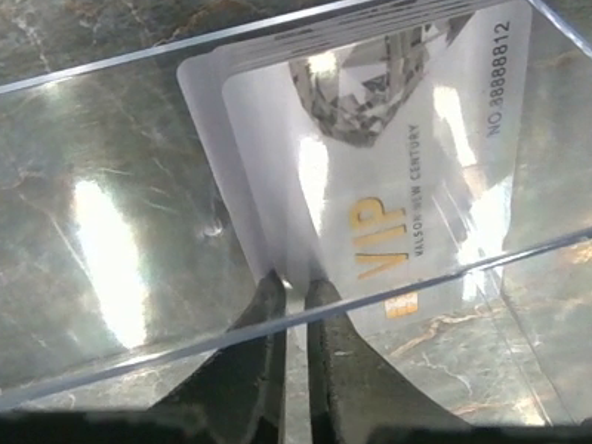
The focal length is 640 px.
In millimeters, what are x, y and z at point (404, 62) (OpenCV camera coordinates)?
(19, -28, 112)

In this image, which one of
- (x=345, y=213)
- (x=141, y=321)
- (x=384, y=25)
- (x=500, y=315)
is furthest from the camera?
(x=500, y=315)

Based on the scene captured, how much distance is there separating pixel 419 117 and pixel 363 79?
0.051 ft

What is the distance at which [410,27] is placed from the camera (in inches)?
4.22

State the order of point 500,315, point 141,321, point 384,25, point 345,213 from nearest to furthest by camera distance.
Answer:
point 384,25, point 345,213, point 141,321, point 500,315

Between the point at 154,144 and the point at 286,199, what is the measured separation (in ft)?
0.09

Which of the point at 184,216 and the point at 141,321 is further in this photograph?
the point at 141,321

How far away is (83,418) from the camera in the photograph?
1.33 inches

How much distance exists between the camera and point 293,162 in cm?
12.4

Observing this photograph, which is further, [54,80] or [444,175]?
[444,175]

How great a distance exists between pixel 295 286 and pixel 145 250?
3.5 centimetres

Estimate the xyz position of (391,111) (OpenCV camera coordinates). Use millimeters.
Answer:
(18, -21, 119)

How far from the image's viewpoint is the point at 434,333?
0.20 meters

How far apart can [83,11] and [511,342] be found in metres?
0.17

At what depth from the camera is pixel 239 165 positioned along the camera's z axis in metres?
0.13

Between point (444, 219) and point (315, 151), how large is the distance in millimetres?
39

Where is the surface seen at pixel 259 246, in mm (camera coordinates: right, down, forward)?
(-8, 5, 142)

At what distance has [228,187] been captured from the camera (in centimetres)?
13.2

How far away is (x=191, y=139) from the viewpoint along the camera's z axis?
12.6 centimetres

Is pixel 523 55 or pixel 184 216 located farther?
pixel 184 216

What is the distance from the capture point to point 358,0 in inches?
4.38

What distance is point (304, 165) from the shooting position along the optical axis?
0.12 meters

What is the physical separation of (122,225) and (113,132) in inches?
0.96
